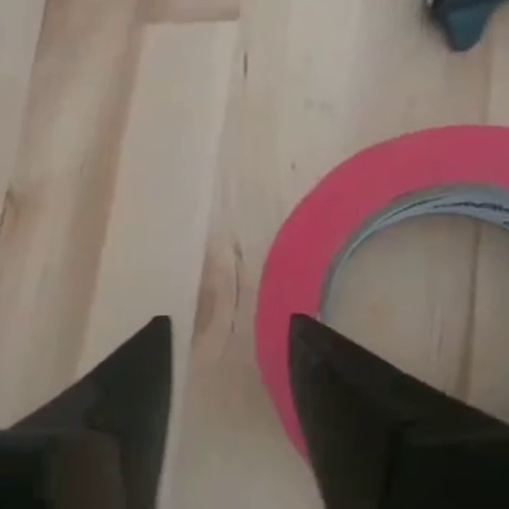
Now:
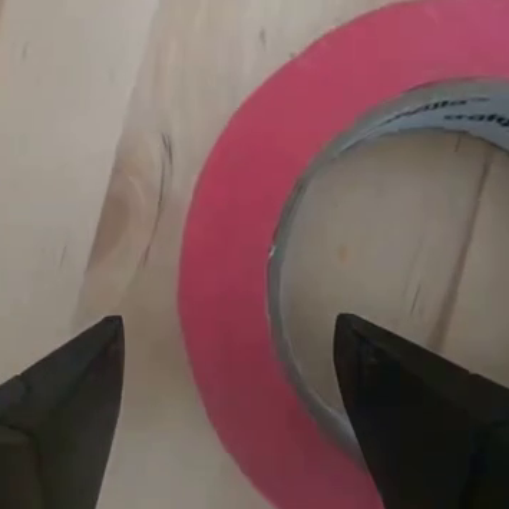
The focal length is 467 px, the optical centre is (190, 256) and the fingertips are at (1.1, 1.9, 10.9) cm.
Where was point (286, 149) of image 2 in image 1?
[317, 247]
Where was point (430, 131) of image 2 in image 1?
[427, 216]
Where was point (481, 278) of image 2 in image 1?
[490, 319]
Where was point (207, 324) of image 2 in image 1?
[280, 367]
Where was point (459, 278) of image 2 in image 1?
[473, 321]
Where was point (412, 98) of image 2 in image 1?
[400, 202]
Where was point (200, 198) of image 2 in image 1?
[265, 283]
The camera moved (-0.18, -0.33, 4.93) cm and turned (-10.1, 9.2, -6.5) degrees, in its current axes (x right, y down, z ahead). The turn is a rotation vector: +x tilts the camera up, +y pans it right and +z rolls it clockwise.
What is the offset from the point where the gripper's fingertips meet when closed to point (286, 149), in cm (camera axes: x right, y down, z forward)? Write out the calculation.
Same point in image 1: (317, 247)
Lens distortion: small
Corrected for the turn = (317, 247) rotated by (10.1, -9.2, 6.5) degrees = (245, 175)
Parallax in x = 245 - 286 = -41 px
Pixels from centre = 245 - 190 = 55 px
Depth = (focal length × move right - pixels from centre × move ahead) / parallax = (467 × (-0.18) - 55 × 4.93) / (-41) = (-84.06 - 271.15) / (-41) = -355.21 / (-41) = 8.7 cm
Right of the camera = (x - centre x) × depth / focal length = (286 - 190) × 8.7 / 467 = 1.8 cm
Down from the camera = (y - centre y) × depth / focal length = (149 - 256) × 8.7 / 467 = -2.0 cm
Offset = (right, down, depth) - fingertips = (1.8, -2.0, 8.7) - (1.1, 1.9, 10.9) = (0.7, -3.9, -2.2) cm
Between the fingers? no
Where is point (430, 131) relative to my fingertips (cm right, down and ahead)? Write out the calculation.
Same point in image 1: (427, 216)
Lens distortion: small
Corrected for the turn = (427, 216) rotated by (10.1, -9.2, 6.5) degrees = (351, 159)
Parallax in x = 351 - 430 = -79 px
Pixels from centre = 351 - 190 = 161 px
Depth = (focal length × move right - pixels from centre × move ahead) / parallax = (467 × (-0.18) - 161 × 4.93) / (-79) = (-84.06 - 793.73) / (-79) = -877.79 / (-79) = 11.1 cm
Right of the camera = (x - centre x) × depth / focal length = (430 - 190) × 11.1 / 467 = 5.7 cm
Down from the camera = (y - centre y) × depth / focal length = (131 - 256) × 11.1 / 467 = -3.0 cm
Offset = (right, down, depth) - fingertips = (5.7, -3.0, 11.1) - (1.1, 1.9, 10.9) = (4.6, -4.9, 0.2) cm
Between the fingers? no
